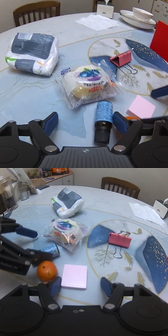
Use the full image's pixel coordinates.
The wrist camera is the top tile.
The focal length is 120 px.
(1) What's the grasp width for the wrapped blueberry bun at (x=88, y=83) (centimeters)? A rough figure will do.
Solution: ~7 centimeters
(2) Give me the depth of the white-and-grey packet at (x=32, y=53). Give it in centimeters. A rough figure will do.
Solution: ~22 centimeters
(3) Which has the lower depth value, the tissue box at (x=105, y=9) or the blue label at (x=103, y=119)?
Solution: The blue label
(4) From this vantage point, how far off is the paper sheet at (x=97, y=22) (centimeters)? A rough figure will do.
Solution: ~46 centimeters
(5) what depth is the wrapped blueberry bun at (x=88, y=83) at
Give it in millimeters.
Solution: ~165 millimeters
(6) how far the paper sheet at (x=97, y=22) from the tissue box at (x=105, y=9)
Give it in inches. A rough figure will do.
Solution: ~5 inches
